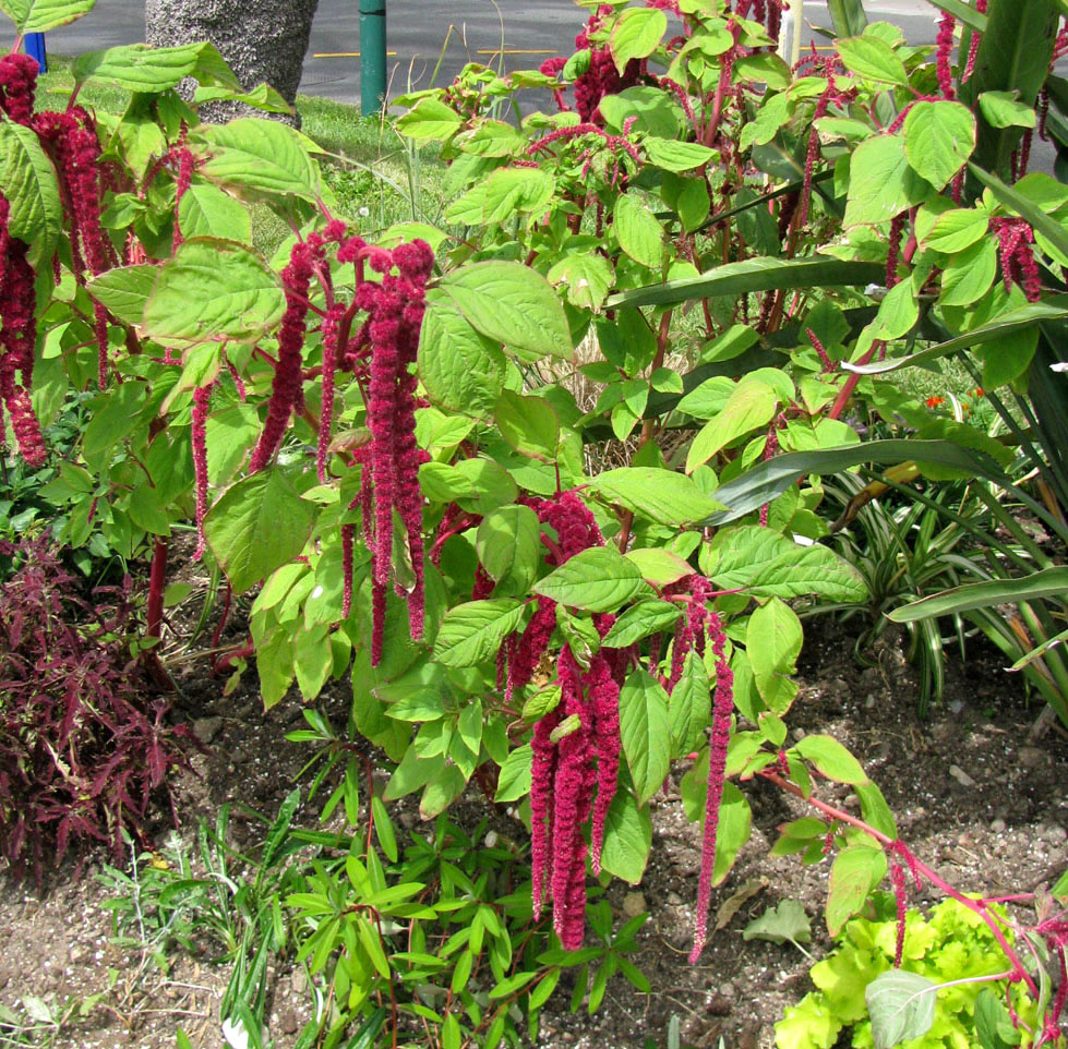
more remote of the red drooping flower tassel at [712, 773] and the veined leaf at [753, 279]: the veined leaf
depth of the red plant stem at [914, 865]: 157 centimetres
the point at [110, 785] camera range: 188 centimetres
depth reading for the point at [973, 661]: 221 centimetres
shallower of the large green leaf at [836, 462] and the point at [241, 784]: the large green leaf at [836, 462]
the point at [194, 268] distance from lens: 126 centimetres
